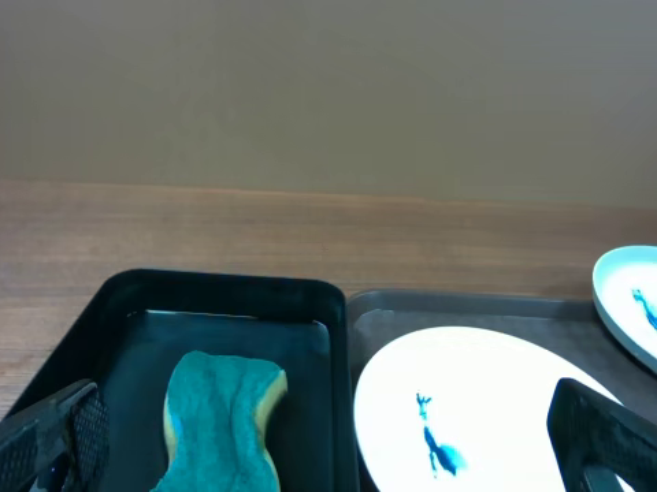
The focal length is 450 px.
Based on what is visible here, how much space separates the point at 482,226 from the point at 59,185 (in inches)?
21.56

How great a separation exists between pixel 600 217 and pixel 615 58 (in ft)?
0.692

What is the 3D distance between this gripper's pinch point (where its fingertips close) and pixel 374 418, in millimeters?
199

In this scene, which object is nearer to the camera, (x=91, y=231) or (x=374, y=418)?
(x=374, y=418)

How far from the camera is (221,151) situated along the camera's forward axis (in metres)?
0.577

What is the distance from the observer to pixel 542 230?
57.3 centimetres

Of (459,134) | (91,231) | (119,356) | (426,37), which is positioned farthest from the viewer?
(459,134)

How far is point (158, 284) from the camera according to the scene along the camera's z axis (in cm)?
35.3

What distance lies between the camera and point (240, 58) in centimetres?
51.8

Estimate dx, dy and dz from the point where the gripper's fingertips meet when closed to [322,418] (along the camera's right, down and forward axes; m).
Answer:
(-0.003, 0.079, 0.194)

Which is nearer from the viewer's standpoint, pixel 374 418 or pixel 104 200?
pixel 374 418

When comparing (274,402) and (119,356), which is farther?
(119,356)

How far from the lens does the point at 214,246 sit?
0.471 meters

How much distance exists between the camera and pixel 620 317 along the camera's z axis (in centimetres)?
38.8

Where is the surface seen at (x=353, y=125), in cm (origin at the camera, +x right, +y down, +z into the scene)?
(3.2, -15.6, 57.2)

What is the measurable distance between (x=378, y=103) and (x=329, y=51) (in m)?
0.088

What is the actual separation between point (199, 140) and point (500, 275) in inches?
15.63

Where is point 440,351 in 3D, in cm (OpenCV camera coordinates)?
(8.4, 8.0, 33.3)

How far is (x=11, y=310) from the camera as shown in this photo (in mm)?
358

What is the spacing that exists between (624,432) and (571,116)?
2.037ft

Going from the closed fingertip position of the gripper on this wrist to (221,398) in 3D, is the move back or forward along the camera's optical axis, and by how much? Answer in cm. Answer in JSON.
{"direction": "forward", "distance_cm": 16.5}

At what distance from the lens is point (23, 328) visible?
343 millimetres

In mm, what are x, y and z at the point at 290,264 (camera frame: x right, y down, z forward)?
(-38, 19, 454)

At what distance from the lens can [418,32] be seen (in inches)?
20.44

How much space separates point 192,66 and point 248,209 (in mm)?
180

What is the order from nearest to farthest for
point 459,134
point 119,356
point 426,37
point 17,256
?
point 119,356 → point 17,256 → point 426,37 → point 459,134

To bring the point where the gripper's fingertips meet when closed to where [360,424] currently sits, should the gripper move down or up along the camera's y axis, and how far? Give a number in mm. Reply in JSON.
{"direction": "down", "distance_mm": 72}
